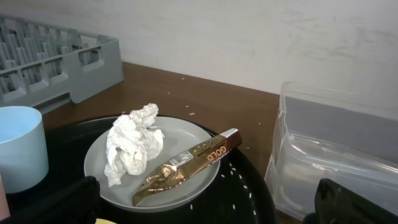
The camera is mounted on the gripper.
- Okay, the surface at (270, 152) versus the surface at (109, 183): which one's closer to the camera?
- The surface at (109, 183)
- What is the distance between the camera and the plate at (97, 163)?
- About 0.318 m
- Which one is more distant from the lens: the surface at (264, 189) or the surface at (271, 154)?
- The surface at (271, 154)
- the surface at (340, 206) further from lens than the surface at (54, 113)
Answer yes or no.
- No
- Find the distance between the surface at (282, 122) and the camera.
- About 0.294 m
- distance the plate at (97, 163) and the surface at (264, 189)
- About 0.229 m
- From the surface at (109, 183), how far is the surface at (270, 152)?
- About 0.261 m
